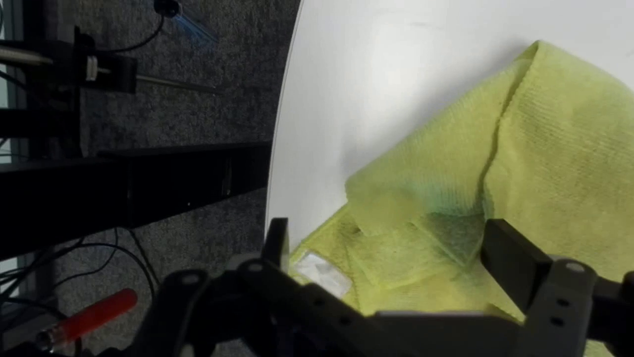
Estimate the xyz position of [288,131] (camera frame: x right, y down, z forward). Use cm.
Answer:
(-2.0, -3.3, 23.8)

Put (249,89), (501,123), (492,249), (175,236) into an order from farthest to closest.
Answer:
(175,236) → (249,89) → (501,123) → (492,249)

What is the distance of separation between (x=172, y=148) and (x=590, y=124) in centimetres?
44.3

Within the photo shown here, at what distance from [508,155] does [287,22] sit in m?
0.925

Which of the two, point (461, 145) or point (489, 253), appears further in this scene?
point (461, 145)

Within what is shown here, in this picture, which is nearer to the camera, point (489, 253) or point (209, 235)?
point (489, 253)

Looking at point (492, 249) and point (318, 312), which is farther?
point (492, 249)

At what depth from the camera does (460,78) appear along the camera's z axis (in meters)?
0.202

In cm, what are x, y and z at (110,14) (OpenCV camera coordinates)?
(-66.5, -53.1, 115.9)

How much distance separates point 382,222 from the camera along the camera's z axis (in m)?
0.198

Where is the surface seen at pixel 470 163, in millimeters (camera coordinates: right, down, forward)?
(75, -9, 180)

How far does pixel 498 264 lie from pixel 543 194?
0.167ft

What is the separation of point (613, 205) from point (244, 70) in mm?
995

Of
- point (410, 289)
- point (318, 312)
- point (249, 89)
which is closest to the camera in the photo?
point (318, 312)

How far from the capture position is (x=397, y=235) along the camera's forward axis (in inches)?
8.16

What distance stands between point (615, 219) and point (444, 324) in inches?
5.02

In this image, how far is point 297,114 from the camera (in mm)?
234

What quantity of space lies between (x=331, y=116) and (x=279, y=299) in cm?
15.3

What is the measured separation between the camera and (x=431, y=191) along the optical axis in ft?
0.608

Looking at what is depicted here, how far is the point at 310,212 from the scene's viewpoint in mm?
242

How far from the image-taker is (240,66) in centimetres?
104.2

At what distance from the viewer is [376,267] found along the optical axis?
0.717 feet

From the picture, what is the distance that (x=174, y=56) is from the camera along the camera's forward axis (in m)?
1.106
